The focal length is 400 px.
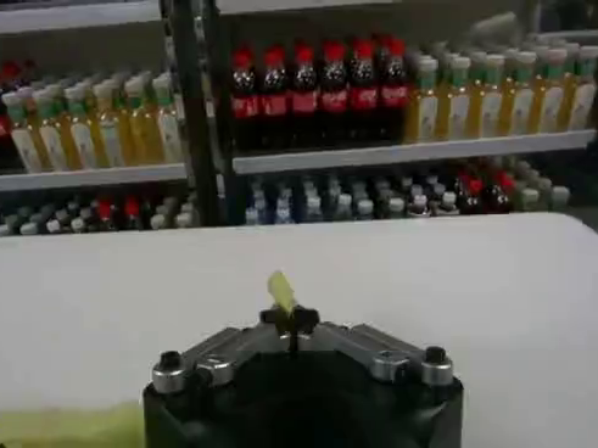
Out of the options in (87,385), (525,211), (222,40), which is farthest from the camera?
(525,211)

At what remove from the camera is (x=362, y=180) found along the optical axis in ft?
3.955

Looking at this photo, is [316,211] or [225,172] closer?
[225,172]

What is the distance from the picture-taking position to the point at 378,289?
379 millimetres

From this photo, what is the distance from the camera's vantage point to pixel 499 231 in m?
0.463

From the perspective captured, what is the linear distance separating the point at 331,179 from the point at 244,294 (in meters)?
0.828

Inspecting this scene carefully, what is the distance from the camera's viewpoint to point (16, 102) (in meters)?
0.919

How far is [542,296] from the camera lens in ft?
1.181

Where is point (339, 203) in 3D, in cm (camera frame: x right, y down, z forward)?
(10.1, -5.1, 104.4)

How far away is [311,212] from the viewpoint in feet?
3.463

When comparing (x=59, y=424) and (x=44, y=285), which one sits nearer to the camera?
(x=59, y=424)

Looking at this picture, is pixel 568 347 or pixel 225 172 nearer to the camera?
pixel 568 347

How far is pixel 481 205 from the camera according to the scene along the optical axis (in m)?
1.053

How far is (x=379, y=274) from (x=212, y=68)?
2.155 feet

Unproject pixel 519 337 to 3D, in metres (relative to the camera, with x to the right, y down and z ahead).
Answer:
(0.169, 0.088, 0.315)

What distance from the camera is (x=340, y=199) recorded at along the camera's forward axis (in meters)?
1.051

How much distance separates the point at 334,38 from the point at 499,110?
1.593 ft

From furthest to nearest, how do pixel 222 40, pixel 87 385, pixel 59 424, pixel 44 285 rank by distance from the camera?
pixel 222 40 → pixel 44 285 → pixel 87 385 → pixel 59 424

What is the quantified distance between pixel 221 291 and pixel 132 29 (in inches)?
40.72

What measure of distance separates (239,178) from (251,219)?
11.4cm

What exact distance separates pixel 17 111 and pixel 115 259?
735 mm

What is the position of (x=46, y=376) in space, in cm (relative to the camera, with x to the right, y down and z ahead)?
(-19.2, 11.6, 29.3)

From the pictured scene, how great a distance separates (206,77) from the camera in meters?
0.826
